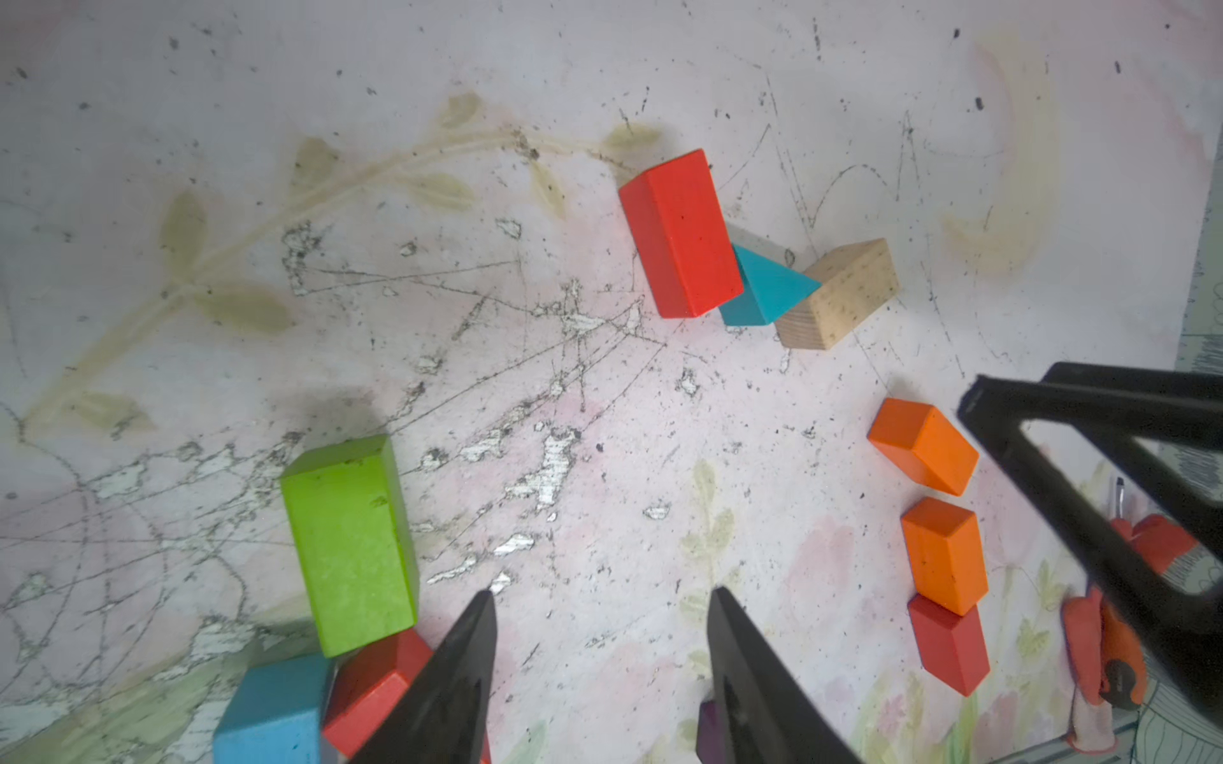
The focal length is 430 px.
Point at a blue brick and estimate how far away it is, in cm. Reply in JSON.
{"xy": [269, 725], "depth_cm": 13.9}
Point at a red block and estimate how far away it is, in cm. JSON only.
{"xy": [669, 200], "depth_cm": 17.4}
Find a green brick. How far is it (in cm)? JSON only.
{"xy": [341, 489], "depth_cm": 14.0}
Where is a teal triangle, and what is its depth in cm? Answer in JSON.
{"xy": [779, 288], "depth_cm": 19.9}
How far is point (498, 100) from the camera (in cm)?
17.4
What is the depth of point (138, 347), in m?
0.140
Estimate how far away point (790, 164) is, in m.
0.232
